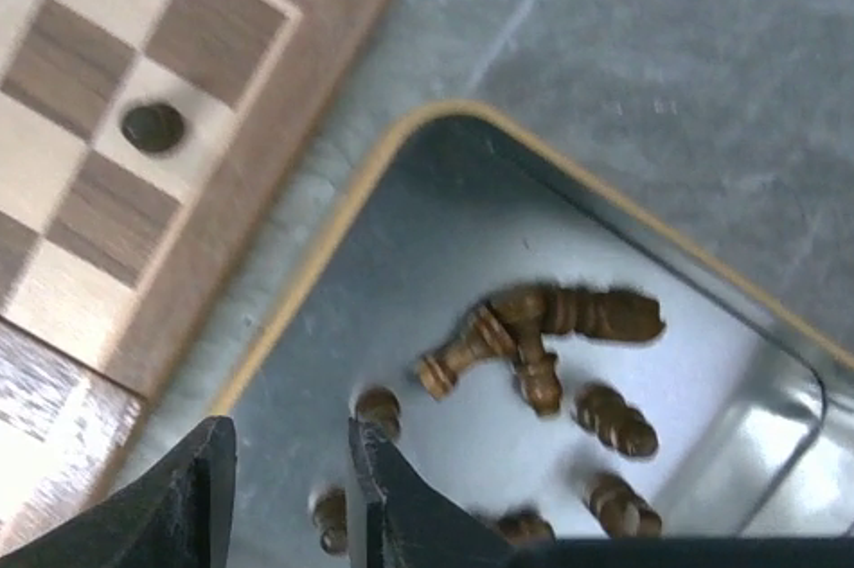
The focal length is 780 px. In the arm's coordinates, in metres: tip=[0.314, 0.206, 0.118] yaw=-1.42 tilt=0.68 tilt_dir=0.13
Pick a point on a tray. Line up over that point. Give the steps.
Tray: at (806, 452)
Going straight down, the gripper lands at: (300, 332)
Offset right in the picture ≈ 0.174 m
Offset up in the picture ≈ -0.044 m
Picture right, in the arm's axes = (cos(yaw), sin(yaw)) = (cos(-1.42), sin(-1.42)) = (0.150, -0.989)
Picture up, in the arm's axes = (-sin(yaw), cos(yaw)) = (0.989, 0.150)
Move = offset right * picture right + offset up * picture up = 0.174 * (0.150, -0.989) + (-0.044) * (0.989, 0.150) = (-0.017, -0.179) m
Goal = tip + move = (0.314, 0.206) + (-0.017, -0.179) = (0.297, 0.027) m
Length of the move = sqrt((-0.017)^2 + (-0.179)^2) = 0.180 m
Lined up before the move (within 0.02 m)? 0.180 >= 0.02, so no
